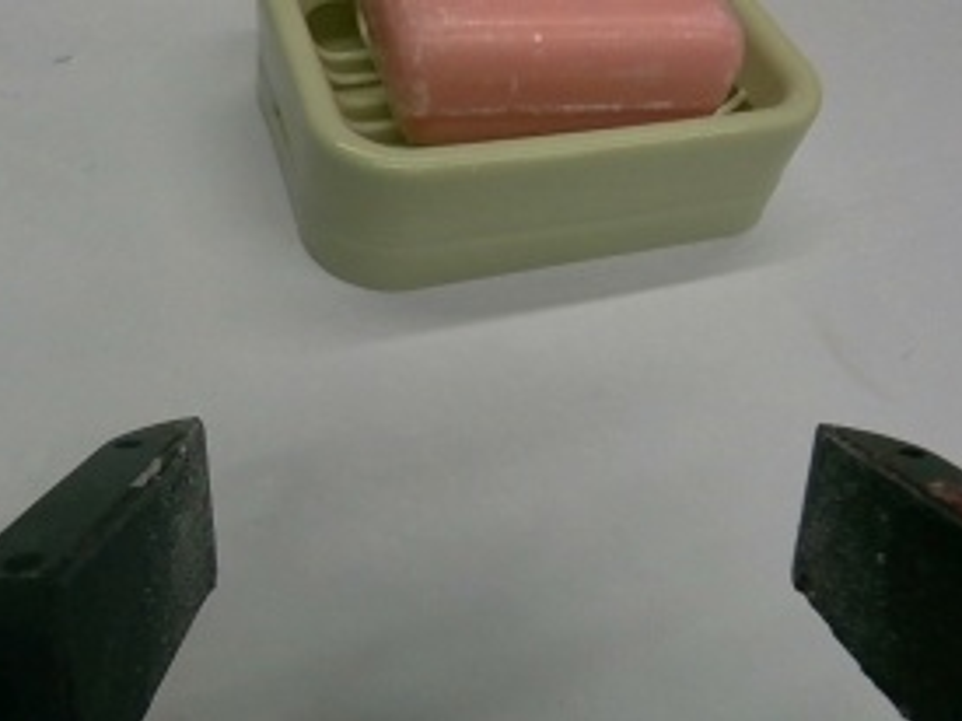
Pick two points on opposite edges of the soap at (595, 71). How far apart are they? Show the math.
True span ≈ 7.8 cm
Opposite edges: (379, 71), (739, 71)
Apparent span = 739 - 379 = 360 px
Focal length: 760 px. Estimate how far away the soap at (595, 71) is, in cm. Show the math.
Distance from the camera = focal length × true span / apparent span = 760 × 7.8 / 360 = 16.5 cm
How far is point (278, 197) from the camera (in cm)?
18.1
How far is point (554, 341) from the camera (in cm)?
17.0
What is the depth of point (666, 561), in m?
0.147
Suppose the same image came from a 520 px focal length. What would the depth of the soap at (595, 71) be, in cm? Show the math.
Distance from the camera = focal length × true span / apparent span = 520 × 7.8 / 360 = 11.3 cm
